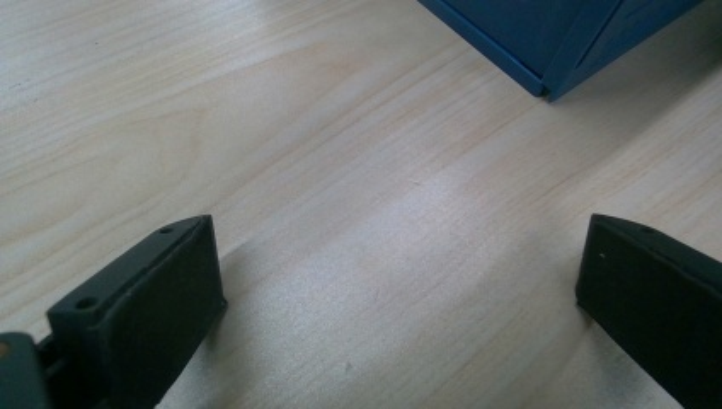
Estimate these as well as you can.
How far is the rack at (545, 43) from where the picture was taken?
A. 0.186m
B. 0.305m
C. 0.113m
C.

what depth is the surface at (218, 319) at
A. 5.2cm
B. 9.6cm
B.

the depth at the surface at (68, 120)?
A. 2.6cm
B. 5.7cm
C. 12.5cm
C.

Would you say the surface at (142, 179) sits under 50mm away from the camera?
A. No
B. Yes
A.

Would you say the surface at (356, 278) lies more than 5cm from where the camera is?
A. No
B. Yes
B.

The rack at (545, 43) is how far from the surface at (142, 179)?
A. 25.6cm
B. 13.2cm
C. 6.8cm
B.

